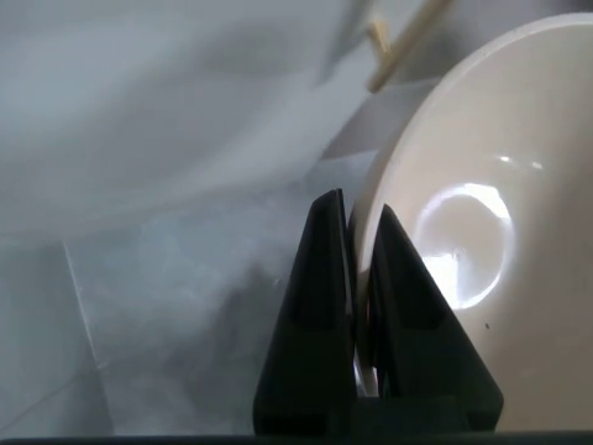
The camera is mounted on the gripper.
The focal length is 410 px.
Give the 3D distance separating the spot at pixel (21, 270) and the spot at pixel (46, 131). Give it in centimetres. About 47.8cm
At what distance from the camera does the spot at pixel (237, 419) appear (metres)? About 0.784m
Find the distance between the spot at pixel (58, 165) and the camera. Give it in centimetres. About 27.0cm
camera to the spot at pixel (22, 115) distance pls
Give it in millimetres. About 191mm
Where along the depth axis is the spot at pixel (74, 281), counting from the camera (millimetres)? About 742mm
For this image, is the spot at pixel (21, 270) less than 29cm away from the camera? No
